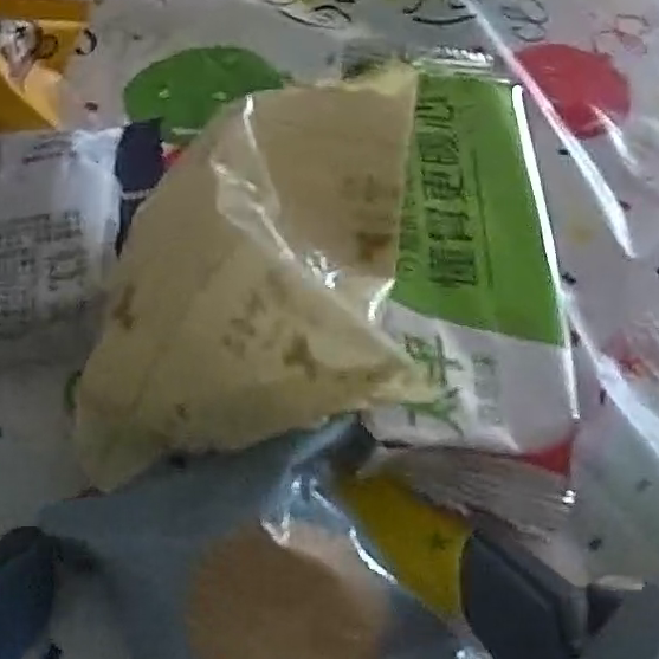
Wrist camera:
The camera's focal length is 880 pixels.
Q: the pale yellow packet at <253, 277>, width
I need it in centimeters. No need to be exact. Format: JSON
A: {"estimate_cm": 6}
